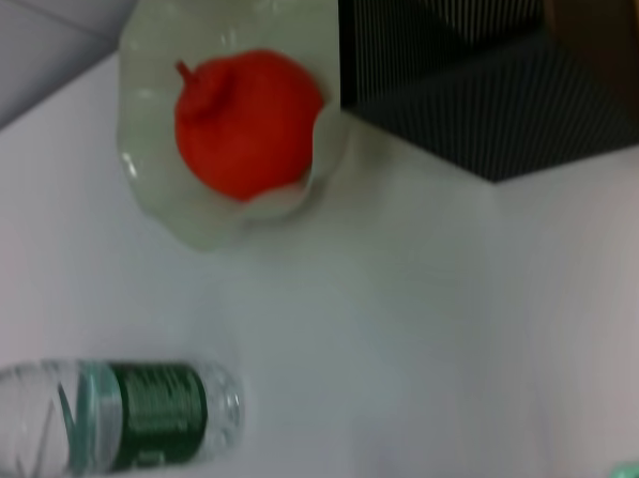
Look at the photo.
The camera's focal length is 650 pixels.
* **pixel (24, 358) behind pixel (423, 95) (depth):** 14.6 inches
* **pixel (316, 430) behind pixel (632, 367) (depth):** 3.9 inches
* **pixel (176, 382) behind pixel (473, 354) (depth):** 2.6 inches
